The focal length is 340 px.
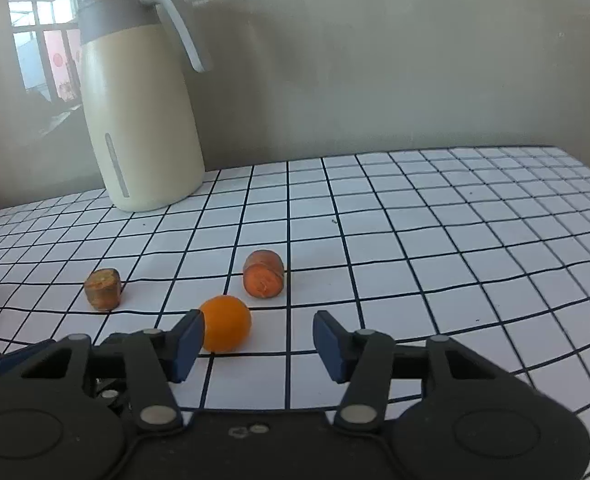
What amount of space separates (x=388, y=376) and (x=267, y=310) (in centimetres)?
16.1

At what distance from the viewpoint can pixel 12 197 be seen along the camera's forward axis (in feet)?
1.65

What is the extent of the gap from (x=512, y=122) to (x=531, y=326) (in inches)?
16.43

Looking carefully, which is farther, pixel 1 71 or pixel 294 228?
pixel 1 71

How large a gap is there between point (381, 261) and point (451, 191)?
0.496 ft

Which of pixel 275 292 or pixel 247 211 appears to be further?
pixel 247 211

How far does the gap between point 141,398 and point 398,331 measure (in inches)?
6.76

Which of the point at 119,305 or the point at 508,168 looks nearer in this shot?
the point at 119,305

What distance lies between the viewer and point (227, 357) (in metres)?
0.20

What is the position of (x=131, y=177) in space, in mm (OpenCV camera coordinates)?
(-182, -71, 347)

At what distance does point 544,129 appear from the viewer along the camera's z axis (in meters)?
0.45

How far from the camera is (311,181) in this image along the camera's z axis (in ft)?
1.30

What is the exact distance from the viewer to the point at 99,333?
0.21 meters

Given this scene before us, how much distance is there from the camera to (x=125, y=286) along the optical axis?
261 mm

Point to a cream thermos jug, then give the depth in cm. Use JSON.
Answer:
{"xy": [140, 110], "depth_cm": 32.0}

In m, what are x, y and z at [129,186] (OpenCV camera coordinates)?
(-0.188, -0.061, 0.352)

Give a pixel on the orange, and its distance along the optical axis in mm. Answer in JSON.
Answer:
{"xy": [225, 323], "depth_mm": 187}

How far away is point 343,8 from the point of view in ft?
1.23

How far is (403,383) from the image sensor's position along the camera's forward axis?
16.6cm
